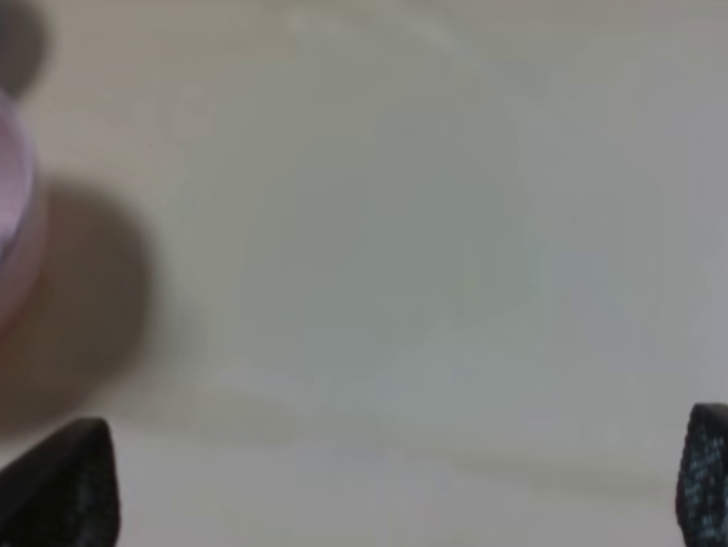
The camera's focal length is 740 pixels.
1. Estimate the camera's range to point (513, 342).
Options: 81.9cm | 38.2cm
38.2cm
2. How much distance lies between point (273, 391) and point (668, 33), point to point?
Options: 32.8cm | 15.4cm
32.8cm
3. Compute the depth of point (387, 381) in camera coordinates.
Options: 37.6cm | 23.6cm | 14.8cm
37.6cm
